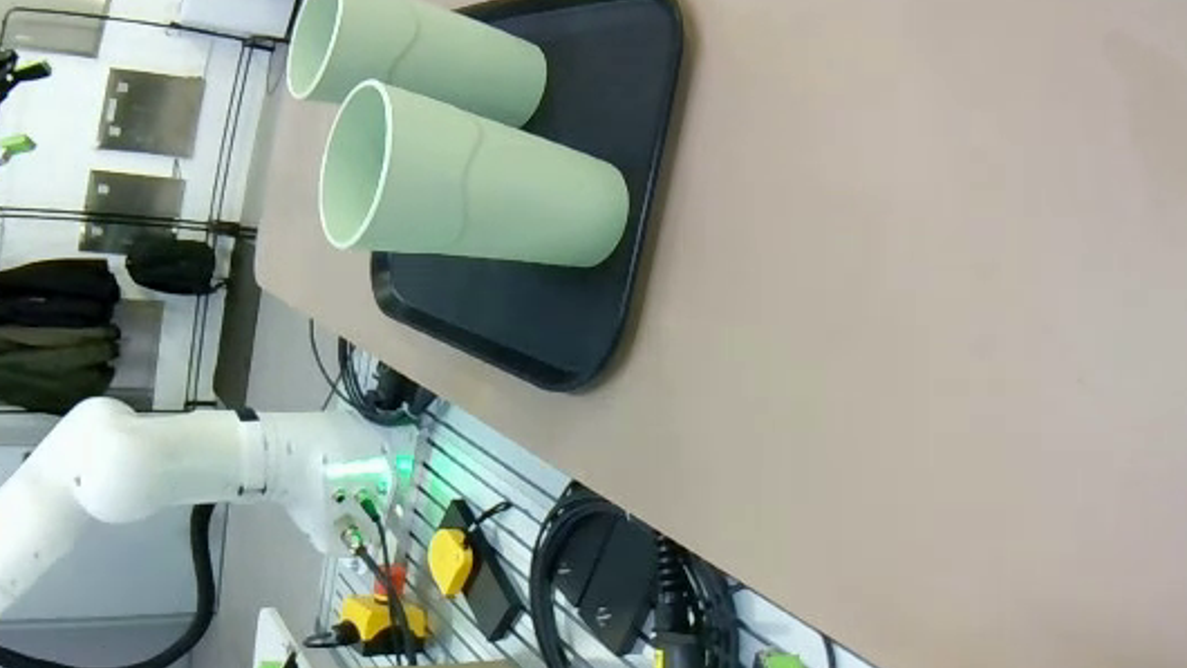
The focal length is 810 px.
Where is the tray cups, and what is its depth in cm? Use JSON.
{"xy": [462, 173], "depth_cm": 37.9}
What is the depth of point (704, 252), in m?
0.409
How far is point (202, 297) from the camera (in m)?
4.044
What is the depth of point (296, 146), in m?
0.933
